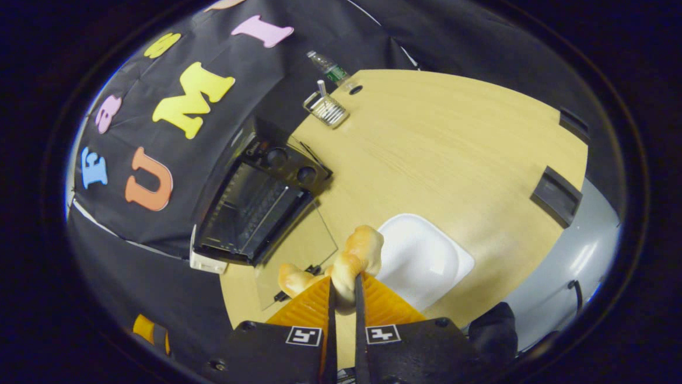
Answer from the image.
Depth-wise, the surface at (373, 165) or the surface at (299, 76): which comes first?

the surface at (373, 165)

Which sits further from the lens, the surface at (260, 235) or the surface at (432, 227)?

the surface at (260, 235)

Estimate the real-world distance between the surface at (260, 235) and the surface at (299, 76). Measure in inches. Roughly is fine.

30 in

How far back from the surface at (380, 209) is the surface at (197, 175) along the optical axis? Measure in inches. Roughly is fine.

15 in

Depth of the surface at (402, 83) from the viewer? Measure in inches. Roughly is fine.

17 in

